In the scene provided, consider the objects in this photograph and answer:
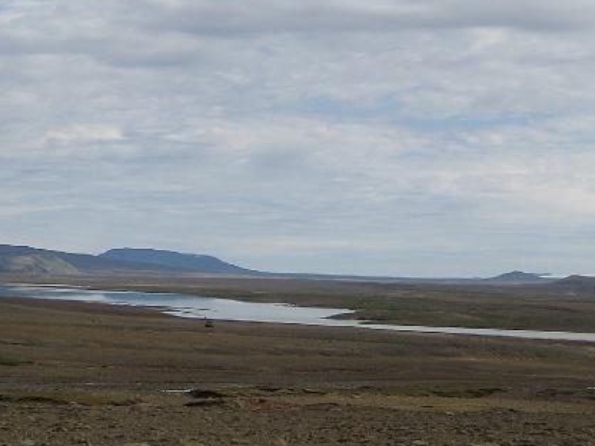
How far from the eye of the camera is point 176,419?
23245 mm

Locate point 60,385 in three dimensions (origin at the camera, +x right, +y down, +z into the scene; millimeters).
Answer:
(-7570, 5199, 34560)

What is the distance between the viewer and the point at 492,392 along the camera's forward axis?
1518 inches

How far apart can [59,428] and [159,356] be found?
1156 inches

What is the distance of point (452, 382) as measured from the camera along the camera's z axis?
42384 mm

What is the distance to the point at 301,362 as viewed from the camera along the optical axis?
50166 mm

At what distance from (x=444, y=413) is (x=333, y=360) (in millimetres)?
24143

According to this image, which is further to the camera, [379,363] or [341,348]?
[341,348]

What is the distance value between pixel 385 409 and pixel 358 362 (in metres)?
23.6

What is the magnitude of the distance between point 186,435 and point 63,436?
8.08 ft

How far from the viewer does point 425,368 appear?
49.4 metres

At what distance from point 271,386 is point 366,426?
1324 cm

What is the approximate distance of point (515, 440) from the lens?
22.6 metres

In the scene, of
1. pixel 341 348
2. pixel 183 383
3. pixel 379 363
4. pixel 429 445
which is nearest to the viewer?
pixel 429 445

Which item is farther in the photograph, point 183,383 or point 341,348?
point 341,348

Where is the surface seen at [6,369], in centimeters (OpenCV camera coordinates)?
(-1051, 530, 3898)

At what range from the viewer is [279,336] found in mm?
68417

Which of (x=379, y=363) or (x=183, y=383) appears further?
(x=379, y=363)

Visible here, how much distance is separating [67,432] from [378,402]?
13.9 metres

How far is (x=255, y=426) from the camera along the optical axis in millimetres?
22949

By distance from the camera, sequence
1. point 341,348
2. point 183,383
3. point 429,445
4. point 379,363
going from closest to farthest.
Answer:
point 429,445
point 183,383
point 379,363
point 341,348

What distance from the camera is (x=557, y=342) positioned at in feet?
246

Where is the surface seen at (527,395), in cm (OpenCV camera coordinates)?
(794, 598, 3775)
